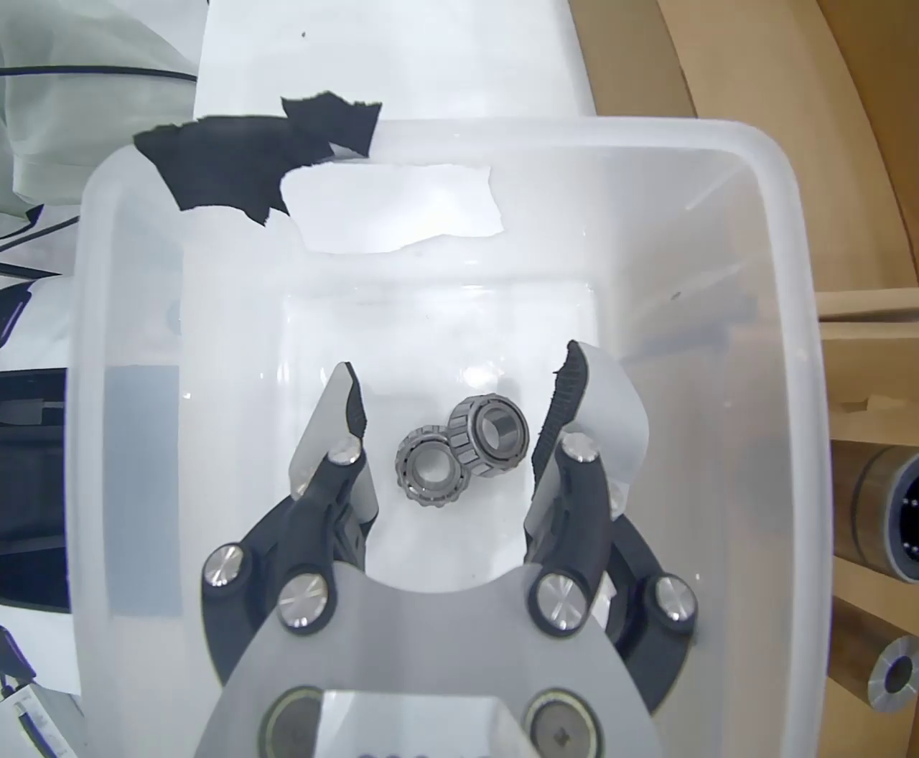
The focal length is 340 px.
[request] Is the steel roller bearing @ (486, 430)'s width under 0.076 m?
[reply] yes
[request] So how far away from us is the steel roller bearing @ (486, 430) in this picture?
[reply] about 0.15 m
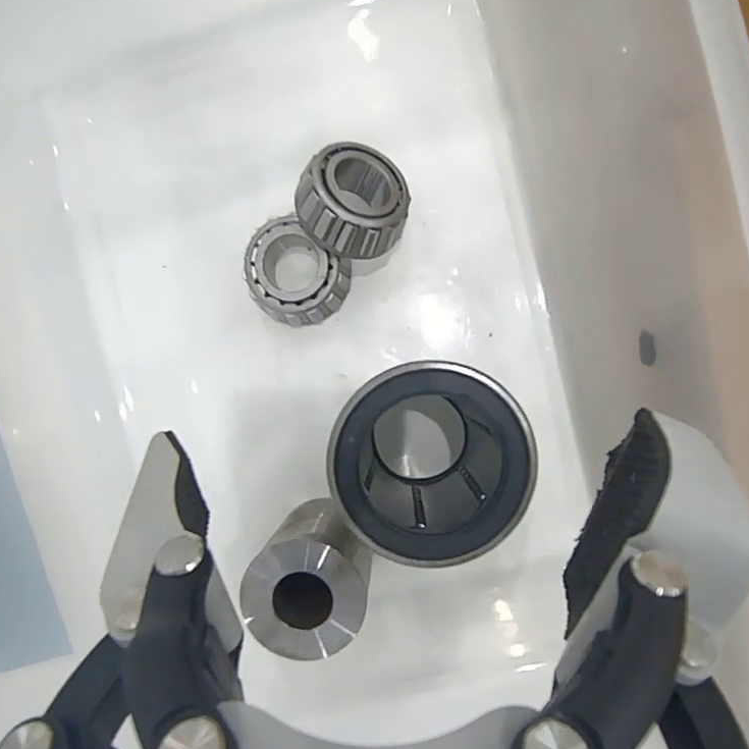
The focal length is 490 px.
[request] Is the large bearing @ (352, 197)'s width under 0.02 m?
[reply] no
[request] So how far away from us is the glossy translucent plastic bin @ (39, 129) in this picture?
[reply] about 0.18 m
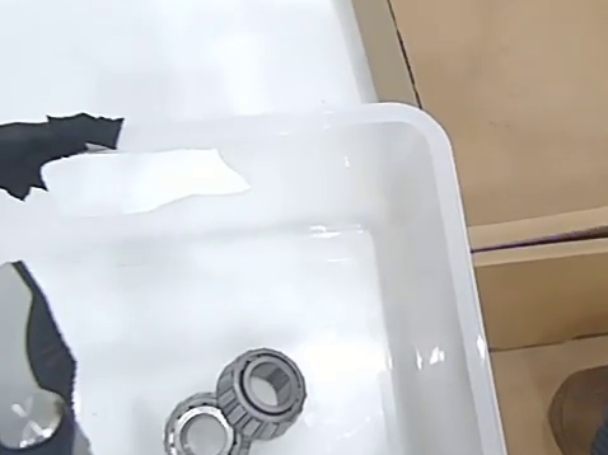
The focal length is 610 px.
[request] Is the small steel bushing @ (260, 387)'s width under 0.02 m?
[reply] no
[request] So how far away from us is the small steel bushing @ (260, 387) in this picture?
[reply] about 0.26 m
